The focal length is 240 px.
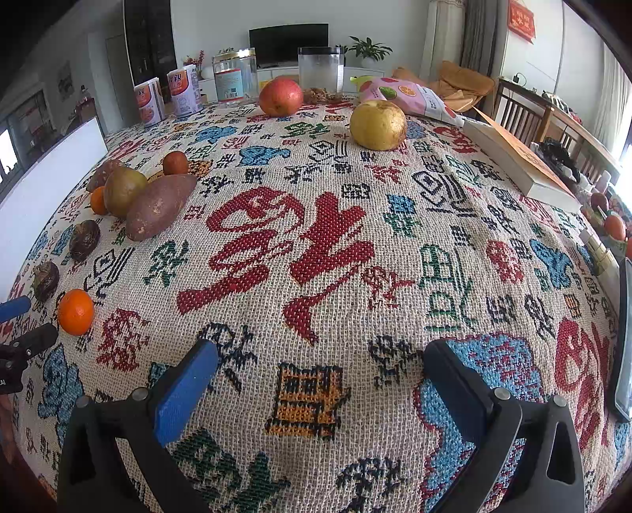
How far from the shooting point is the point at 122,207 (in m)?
0.159

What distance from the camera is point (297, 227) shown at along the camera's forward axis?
6.38 inches

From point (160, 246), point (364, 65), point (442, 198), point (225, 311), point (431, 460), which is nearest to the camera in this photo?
point (431, 460)

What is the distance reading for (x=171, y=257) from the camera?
0.483 ft

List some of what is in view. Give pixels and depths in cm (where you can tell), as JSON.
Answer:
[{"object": "green potted plant", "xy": [369, 51]}, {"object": "low white cabinet", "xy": [281, 73], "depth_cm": 196.3}, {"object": "woven patterned tablecloth", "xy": [316, 245], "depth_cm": 15.3}, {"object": "black flat television", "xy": [288, 41]}]

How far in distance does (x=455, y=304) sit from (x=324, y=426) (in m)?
0.097

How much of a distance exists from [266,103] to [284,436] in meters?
0.384

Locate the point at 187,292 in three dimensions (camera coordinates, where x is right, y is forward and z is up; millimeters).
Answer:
(-79, 131, -12)

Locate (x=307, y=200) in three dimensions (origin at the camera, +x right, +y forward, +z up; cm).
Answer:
(-1.0, 18.1, 5.4)

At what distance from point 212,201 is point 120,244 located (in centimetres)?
9.4

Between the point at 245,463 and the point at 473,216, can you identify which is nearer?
the point at 245,463

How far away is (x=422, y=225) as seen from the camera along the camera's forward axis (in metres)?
0.165

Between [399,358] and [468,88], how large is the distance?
2.301 metres

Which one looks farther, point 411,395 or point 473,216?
point 473,216

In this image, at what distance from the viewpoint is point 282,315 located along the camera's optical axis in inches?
4.83

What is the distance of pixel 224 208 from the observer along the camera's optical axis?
178 millimetres

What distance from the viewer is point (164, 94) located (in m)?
0.397

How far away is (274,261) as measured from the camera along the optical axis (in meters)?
0.145
